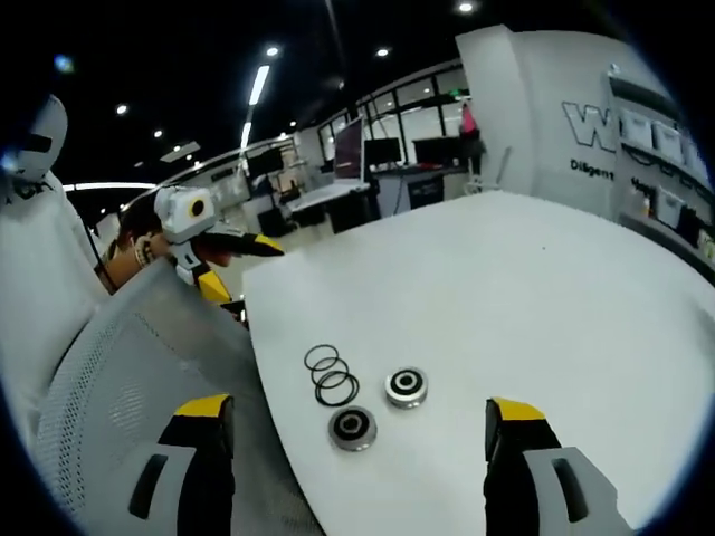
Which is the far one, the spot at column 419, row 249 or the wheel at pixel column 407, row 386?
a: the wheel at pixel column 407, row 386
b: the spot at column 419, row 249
b
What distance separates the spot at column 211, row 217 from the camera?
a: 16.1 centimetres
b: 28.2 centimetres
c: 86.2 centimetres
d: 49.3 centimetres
b
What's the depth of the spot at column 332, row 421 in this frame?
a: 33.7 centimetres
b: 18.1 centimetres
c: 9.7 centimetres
b
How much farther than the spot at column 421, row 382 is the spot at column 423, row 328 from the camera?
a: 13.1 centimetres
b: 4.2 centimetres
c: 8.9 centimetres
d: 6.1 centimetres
c
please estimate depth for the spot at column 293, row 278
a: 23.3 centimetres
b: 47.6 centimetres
b
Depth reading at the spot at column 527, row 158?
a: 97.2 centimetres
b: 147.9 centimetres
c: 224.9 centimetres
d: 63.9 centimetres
b
